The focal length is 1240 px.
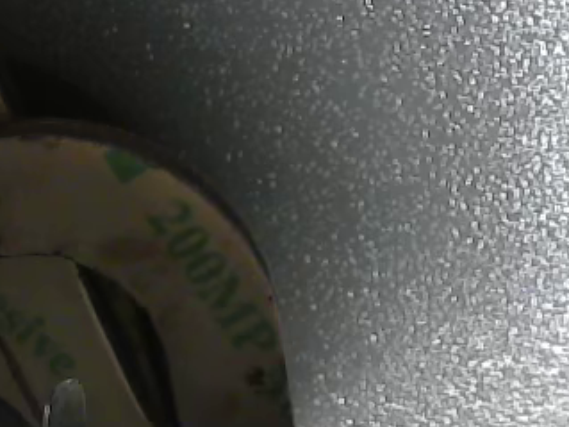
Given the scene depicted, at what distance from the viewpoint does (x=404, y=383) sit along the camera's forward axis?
14.3cm

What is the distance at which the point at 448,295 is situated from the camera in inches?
5.50

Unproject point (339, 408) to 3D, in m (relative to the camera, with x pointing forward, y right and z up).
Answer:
(0.144, 0.007, -0.023)

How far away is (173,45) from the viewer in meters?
0.127

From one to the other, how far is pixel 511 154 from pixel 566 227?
0.037 feet

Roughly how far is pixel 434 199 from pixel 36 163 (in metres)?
0.049

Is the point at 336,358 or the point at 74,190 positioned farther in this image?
the point at 336,358

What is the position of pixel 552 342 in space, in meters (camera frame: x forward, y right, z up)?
(0.142, 0.032, -0.015)

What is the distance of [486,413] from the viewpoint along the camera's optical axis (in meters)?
0.145

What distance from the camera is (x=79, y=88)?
12.8 cm

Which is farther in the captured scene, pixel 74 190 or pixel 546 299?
pixel 546 299

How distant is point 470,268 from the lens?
138 millimetres

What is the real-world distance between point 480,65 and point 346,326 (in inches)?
1.33

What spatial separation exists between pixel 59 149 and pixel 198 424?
3.0 centimetres

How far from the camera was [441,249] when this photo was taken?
0.451 feet

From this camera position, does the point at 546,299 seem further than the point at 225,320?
Yes

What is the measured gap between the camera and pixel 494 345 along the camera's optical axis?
0.466 ft

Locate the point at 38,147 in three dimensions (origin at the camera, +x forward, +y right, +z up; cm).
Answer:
(10.4, -2.1, 0.6)

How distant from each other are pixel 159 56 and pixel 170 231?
0.027 m

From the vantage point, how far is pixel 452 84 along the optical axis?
13.0 cm
